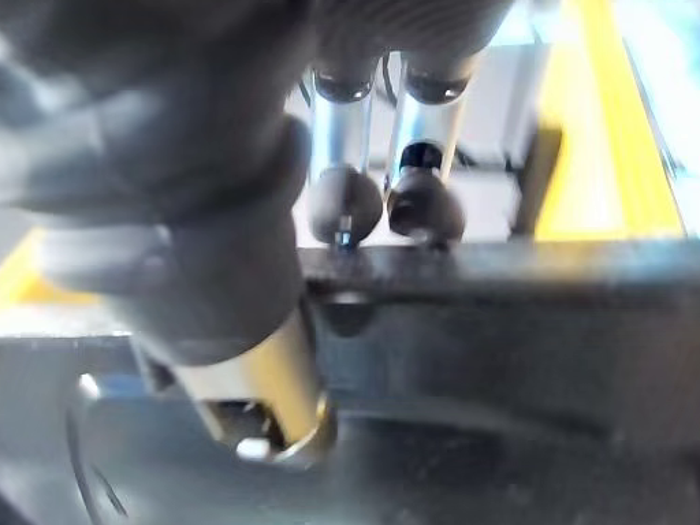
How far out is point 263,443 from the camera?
10.9cm

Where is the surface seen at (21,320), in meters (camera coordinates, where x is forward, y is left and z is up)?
(0.144, 0.125, -0.022)

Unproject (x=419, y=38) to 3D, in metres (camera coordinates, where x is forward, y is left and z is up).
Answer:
(0.102, -0.016, 0.054)

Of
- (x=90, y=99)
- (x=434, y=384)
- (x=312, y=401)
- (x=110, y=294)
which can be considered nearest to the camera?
(x=90, y=99)

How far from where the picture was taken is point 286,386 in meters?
0.10

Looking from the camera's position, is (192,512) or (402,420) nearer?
(402,420)

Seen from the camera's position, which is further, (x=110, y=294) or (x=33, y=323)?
(x=33, y=323)

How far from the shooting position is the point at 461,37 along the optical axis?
0.10 metres

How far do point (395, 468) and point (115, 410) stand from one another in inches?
4.49

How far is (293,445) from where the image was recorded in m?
0.11

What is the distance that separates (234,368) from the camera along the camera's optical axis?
0.285ft

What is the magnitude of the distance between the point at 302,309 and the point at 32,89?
71 millimetres

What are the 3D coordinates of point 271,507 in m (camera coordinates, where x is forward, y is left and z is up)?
(0.164, 0.032, -0.099)

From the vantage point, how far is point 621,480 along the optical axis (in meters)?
0.17

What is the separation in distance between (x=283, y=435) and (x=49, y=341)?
0.11 metres

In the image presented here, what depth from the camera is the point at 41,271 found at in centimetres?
6.2

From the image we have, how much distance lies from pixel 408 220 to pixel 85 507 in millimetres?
224

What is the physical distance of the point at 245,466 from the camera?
0.15 m

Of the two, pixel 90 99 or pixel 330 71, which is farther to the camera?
pixel 330 71

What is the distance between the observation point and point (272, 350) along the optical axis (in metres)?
0.09

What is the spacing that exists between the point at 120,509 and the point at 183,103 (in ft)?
0.80

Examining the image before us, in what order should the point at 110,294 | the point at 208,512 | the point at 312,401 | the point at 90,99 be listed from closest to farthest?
the point at 90,99
the point at 110,294
the point at 312,401
the point at 208,512

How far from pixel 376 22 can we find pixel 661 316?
0.13 metres
